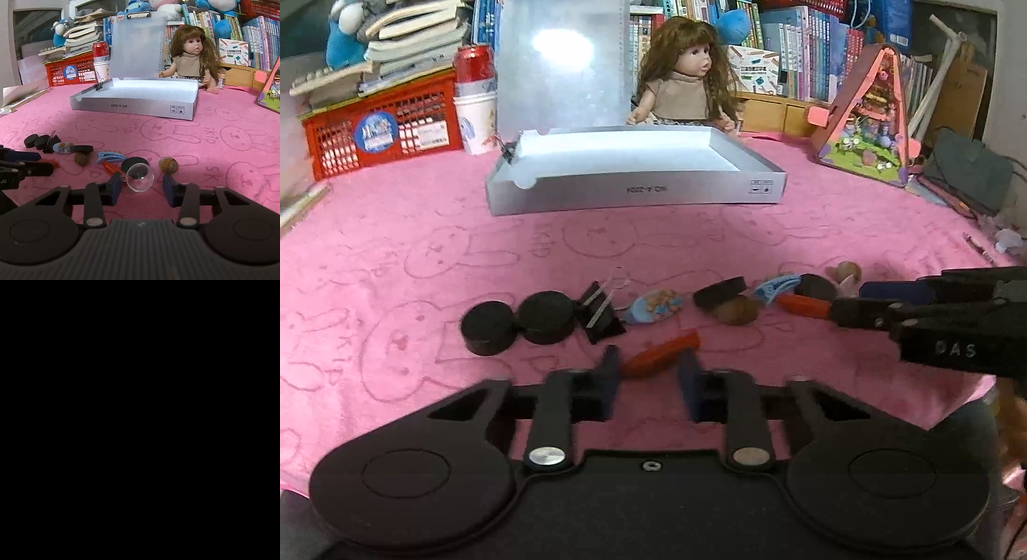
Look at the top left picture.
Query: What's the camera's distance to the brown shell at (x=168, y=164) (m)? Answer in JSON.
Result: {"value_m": 0.178}
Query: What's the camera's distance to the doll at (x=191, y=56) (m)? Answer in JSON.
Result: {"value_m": 0.455}
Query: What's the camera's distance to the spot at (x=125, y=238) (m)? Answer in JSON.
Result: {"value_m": 0.048}
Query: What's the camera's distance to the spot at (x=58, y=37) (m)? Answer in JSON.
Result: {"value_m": 0.638}
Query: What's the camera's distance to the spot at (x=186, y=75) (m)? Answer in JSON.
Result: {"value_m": 0.496}
